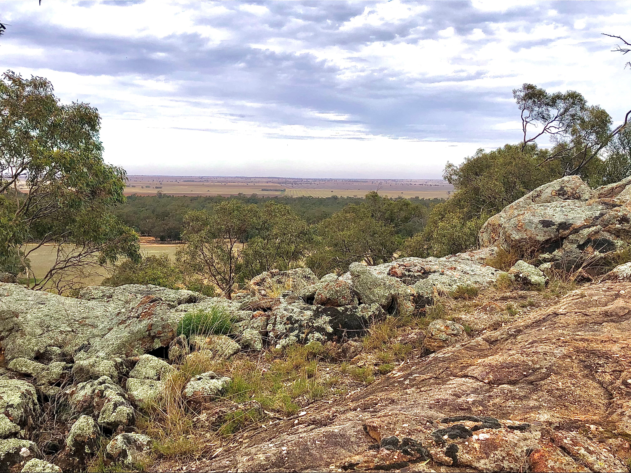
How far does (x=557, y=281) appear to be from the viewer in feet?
21.1

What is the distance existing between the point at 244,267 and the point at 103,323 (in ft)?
40.4

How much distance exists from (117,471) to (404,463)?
216cm

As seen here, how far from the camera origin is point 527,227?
8281 millimetres

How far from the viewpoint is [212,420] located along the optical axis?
3535 mm

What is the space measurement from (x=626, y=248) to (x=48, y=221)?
49.8ft

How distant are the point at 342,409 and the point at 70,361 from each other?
3.74 m

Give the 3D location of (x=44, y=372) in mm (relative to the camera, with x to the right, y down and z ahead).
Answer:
(-3107, 1559, 4293)

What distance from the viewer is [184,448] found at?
3.08 m

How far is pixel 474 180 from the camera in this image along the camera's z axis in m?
23.1

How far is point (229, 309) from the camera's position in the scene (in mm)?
6277

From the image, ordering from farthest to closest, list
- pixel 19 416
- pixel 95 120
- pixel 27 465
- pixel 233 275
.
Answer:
pixel 233 275, pixel 95 120, pixel 19 416, pixel 27 465

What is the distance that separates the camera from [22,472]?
108 inches

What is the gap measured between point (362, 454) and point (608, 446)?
4.97 ft

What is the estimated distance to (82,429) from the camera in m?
3.11

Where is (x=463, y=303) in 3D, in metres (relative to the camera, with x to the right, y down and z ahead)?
(2.38, 1.09, 6.04)

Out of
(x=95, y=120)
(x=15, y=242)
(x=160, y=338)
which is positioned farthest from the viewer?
(x=95, y=120)

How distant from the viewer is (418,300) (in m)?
6.16

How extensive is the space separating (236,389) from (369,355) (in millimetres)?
1726

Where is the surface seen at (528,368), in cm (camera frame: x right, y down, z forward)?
(187, 117, 330)

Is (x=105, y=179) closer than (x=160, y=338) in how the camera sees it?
No

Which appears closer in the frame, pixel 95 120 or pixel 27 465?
pixel 27 465

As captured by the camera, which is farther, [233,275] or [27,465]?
[233,275]
